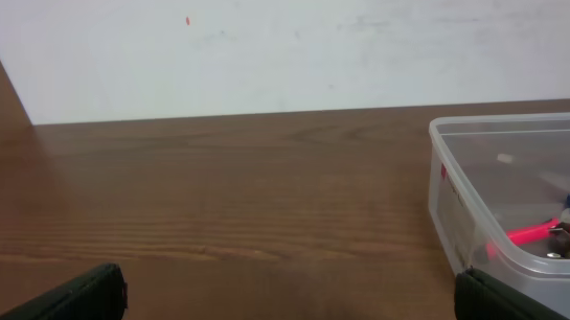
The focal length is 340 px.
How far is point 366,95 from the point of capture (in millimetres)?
597

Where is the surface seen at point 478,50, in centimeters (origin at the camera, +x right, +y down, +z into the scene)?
(31.4, -17.7, 54.4)

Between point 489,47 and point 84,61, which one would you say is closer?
point 489,47

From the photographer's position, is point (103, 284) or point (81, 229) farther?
point (81, 229)

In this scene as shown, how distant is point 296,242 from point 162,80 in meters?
0.419

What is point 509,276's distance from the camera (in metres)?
0.193

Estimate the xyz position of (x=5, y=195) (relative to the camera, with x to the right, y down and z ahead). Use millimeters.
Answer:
(-376, 47, 458)

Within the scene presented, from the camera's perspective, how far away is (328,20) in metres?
0.539

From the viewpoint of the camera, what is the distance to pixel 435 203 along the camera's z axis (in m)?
0.327

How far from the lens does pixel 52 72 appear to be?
615mm

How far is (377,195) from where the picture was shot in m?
0.394

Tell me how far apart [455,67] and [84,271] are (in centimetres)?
59.3

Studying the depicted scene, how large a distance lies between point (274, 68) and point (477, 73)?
13.48 inches

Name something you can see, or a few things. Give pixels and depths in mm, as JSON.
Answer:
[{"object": "pliers", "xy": [534, 230], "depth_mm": 295}]

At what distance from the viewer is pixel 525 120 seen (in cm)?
31.0

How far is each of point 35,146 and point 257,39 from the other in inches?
16.67

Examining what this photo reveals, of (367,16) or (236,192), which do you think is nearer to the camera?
(236,192)

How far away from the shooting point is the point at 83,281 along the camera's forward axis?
79mm
